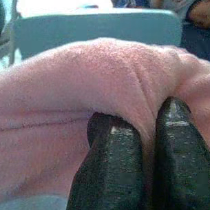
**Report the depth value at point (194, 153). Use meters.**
Estimated at 0.064 m.

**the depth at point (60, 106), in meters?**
Point (60, 106) sits about 0.098 m away.

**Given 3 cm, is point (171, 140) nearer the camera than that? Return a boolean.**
False

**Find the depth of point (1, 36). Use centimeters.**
About 105.9 cm from the camera.

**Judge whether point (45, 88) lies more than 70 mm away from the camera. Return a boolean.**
True

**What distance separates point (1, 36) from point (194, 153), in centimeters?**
Close to 111.0 cm.

